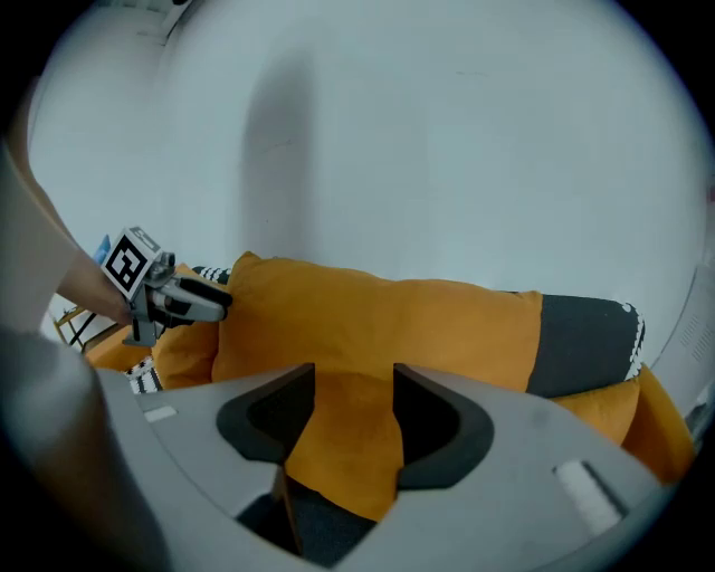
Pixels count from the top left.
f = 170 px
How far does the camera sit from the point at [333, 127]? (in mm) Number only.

239

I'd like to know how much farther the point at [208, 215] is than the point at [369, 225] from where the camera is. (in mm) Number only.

155

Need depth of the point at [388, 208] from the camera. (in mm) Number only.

269

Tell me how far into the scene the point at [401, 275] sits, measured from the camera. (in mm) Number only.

304

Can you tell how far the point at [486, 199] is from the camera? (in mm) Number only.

209

